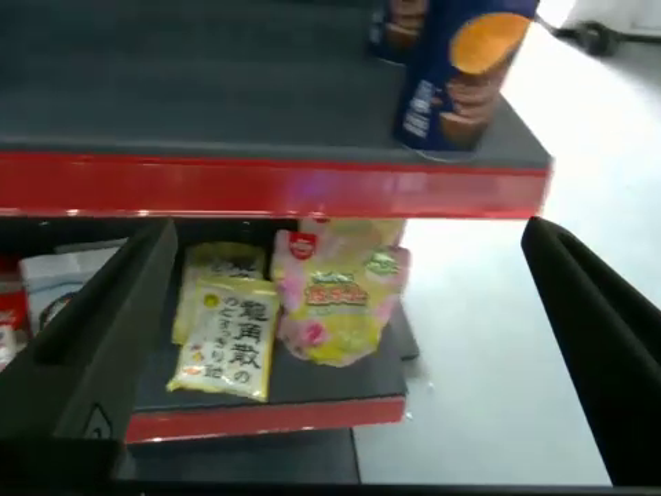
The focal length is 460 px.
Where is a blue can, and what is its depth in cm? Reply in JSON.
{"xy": [474, 29], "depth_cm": 25.4}
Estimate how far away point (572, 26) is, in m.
2.858
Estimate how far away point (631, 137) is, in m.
2.163
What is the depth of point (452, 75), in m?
0.274
